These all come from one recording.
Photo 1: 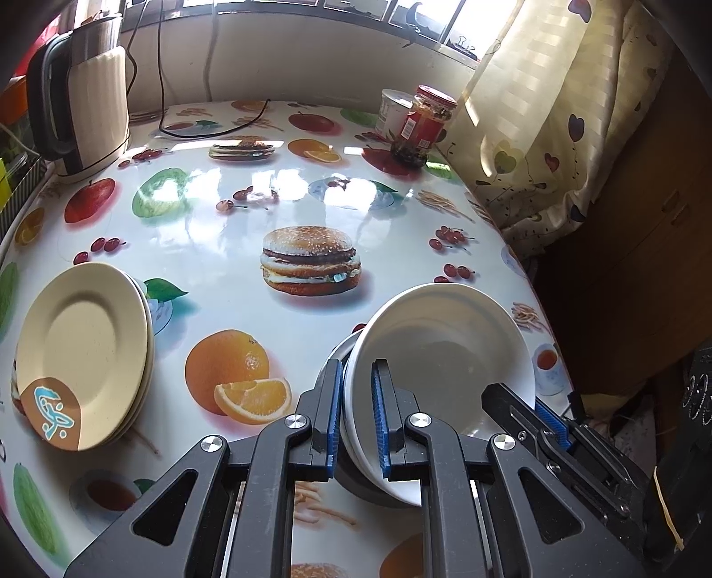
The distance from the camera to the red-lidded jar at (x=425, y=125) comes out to 0.335 meters.
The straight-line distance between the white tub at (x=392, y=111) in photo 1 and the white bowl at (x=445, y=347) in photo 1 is 0.419 meters.
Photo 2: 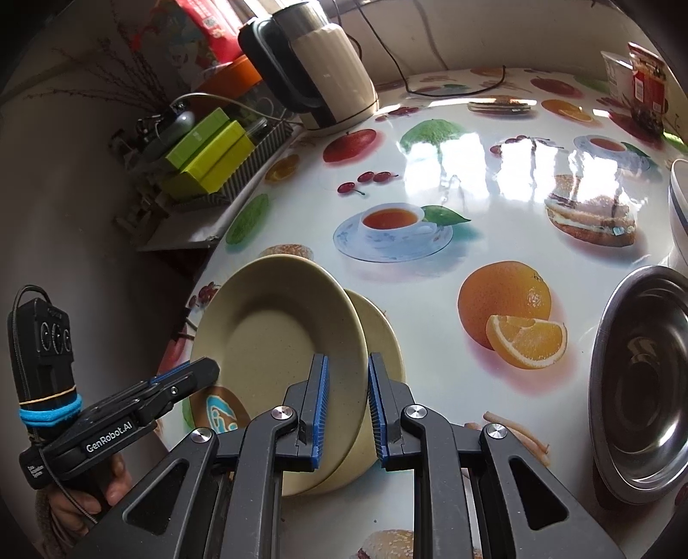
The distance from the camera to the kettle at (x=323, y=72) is 0.285 meters.
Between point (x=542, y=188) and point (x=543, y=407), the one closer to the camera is point (x=543, y=407).
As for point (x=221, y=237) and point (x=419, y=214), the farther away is point (x=221, y=237).
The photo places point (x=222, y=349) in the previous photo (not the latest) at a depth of 0.183 meters.
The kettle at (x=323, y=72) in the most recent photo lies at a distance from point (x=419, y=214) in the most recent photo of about 0.278 meters.
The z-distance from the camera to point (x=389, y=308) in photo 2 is 0.184 meters.
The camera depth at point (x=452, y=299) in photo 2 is 0.165 meters.
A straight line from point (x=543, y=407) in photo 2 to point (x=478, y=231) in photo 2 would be 0.133 meters long.
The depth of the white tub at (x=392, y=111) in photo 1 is 0.385 meters.
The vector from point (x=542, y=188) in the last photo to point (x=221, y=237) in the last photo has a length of 0.446 meters.
